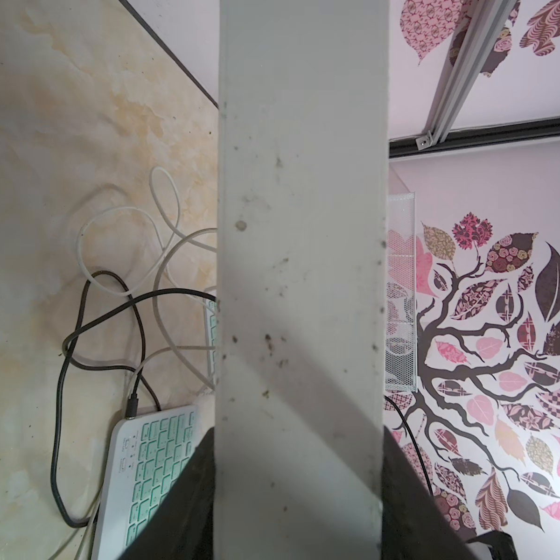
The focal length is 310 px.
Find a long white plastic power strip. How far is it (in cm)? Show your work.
Position in the image: (302, 243)
Edges: (218, 279), (385, 280)
Size in the image = sqrt((385 - 218)^2 + (280 - 279)^2) = 167 px
Actual size ≈ 3.8 cm
Distance from the camera = focal length * actual size / size in the image = 310 * 3.8 / 167 = 7.1 cm
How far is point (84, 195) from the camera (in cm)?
28.2
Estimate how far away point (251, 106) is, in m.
0.07
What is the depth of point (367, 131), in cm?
7.2
